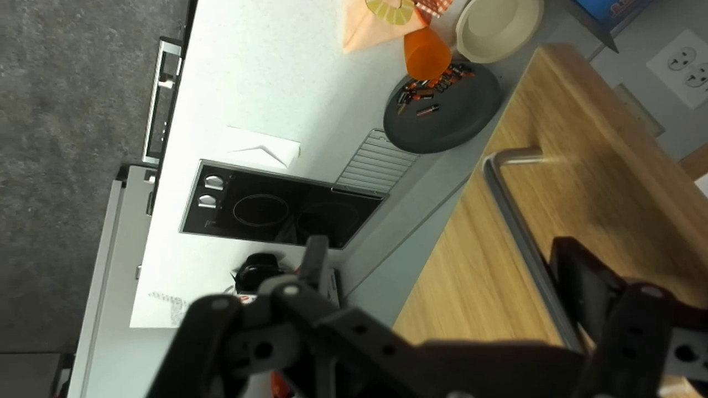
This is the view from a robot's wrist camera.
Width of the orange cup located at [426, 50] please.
Around 78 mm
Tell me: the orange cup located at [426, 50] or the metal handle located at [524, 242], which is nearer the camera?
The metal handle
